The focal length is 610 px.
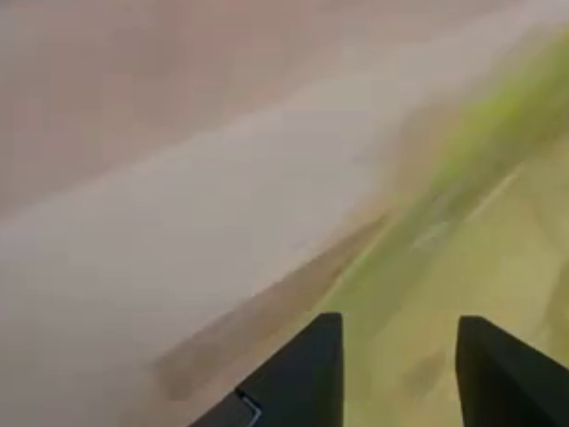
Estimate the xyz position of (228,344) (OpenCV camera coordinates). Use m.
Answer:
(-0.014, 0.034, 0.160)

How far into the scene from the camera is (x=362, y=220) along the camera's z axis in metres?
0.188

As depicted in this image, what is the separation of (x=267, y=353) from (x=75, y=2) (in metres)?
0.104

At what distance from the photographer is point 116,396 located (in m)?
0.145

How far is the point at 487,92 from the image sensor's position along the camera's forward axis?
0.744 feet

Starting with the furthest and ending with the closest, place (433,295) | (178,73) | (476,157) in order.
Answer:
(476,157), (433,295), (178,73)

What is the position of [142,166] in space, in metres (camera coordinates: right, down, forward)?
(-0.036, -0.012, 0.161)

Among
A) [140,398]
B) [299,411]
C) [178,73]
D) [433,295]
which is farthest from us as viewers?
[433,295]

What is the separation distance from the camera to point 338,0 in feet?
0.666

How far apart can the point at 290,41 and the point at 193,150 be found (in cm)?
5.0

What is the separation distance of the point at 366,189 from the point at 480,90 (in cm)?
7.1

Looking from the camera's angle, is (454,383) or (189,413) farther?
(454,383)

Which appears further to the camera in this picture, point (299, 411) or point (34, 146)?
point (34, 146)

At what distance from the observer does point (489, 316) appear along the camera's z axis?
203mm

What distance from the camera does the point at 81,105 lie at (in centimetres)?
15.8

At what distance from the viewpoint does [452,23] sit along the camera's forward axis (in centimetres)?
22.6

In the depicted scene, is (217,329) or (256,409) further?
(217,329)

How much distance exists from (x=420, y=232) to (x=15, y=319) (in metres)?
0.121

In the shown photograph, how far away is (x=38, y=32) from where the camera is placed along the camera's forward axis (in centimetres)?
15.7

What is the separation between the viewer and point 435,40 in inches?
8.67

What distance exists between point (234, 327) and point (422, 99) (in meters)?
0.106

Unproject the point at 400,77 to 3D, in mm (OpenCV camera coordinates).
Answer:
(40, -47, 208)
